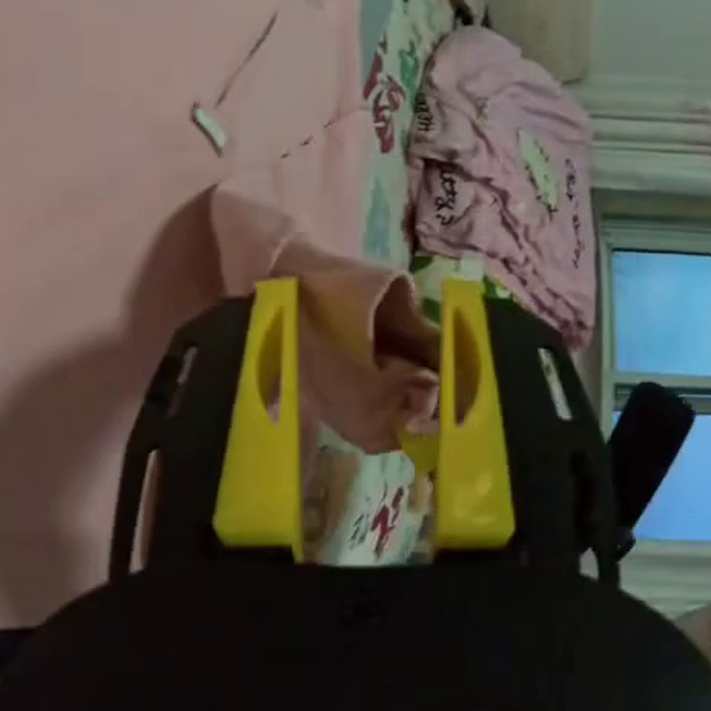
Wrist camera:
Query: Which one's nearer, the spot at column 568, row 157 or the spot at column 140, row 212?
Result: The spot at column 140, row 212
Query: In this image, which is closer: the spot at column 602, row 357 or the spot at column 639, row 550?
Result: The spot at column 639, row 550
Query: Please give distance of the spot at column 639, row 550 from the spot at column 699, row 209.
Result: Roughly 1.77 meters
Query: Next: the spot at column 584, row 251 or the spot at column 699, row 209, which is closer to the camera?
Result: The spot at column 584, row 251
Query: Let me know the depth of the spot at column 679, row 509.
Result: Roughly 1.52 meters
